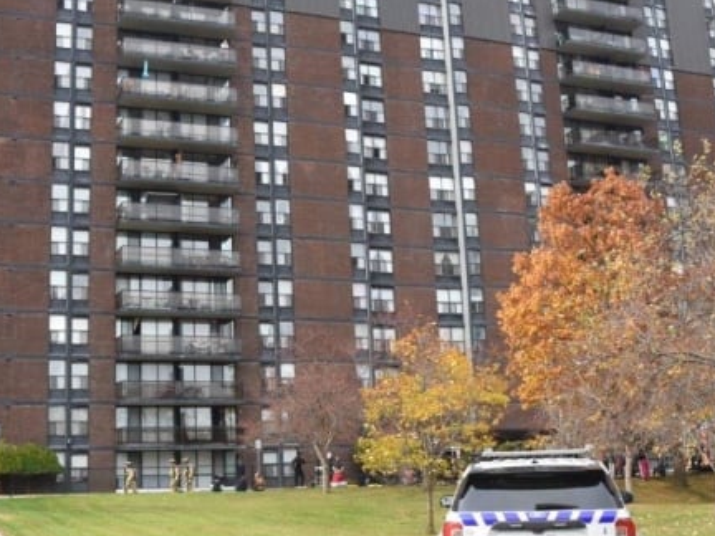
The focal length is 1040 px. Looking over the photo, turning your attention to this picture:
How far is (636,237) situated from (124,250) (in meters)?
31.3

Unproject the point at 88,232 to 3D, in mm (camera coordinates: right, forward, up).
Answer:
(-15080, 57590, 1996)

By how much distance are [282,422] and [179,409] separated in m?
11.0

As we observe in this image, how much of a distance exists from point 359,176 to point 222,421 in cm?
1740

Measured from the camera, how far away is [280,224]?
62109 mm

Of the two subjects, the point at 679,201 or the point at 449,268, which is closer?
the point at 679,201

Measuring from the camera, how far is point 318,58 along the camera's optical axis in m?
65.6

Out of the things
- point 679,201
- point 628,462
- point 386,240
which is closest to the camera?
point 679,201

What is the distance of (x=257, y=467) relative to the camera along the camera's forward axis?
58.1 metres

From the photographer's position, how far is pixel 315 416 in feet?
160

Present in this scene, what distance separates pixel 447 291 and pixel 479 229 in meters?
4.64

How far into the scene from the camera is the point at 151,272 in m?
58.8

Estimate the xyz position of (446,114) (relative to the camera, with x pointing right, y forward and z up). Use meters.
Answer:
(5.77, 68.74, 10.03)

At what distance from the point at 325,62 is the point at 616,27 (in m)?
23.3

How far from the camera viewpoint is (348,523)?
3089cm

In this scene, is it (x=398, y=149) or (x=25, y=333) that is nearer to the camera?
(x=25, y=333)

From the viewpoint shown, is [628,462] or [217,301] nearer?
[628,462]

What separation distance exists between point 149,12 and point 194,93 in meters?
5.57

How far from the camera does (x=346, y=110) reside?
65.6 metres

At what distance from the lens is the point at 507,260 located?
66.8 metres

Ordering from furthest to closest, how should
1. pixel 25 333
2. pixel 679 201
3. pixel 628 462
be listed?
pixel 25 333 > pixel 628 462 > pixel 679 201

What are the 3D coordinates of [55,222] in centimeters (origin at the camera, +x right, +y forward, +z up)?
(-1681, 5704, 253)

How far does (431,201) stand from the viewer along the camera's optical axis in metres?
66.6
